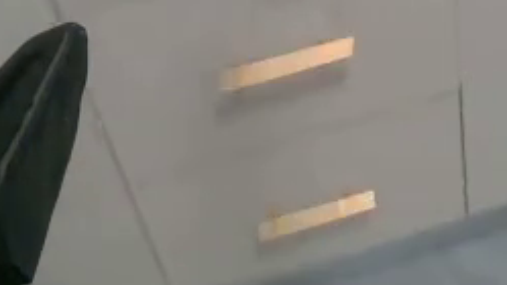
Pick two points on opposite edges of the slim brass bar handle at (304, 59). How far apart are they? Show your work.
True size ~ 14.5 cm
Edges: (220, 82), (352, 47)
Size in pixels = sqrt((352 - 220)**2 + (82 - 47)**2) = 137 px
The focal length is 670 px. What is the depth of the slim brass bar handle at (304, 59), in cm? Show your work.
Depth = focal length * true size / size in pixels = 670 * 14.5 / 137 = 70.9 cm
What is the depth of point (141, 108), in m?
0.694
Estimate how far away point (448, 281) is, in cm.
95.0
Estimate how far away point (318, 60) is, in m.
0.715
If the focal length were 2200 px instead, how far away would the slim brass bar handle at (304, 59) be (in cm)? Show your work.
Depth = focal length * true size / size in pixels = 2200 * 14.5 / 137 = 232.8 cm
